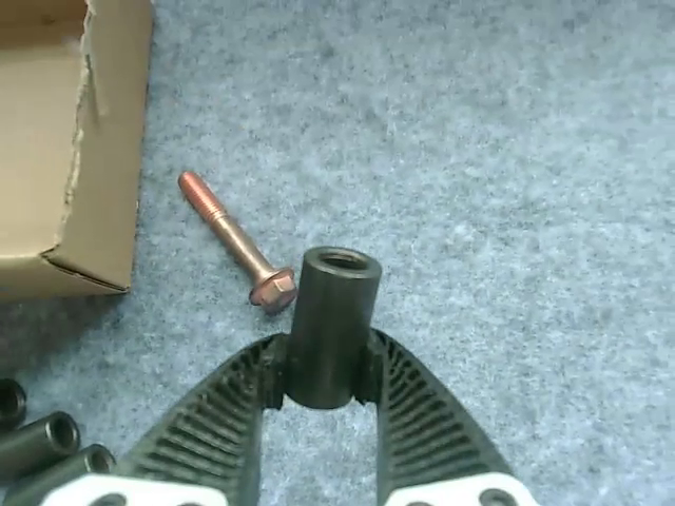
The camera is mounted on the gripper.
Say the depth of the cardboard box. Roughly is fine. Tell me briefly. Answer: I'd estimate 7 inches.
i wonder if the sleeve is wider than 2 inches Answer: no
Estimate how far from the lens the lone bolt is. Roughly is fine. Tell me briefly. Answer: Approximately 8 inches.
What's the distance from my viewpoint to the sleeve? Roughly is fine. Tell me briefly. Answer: 4 inches, roughly.
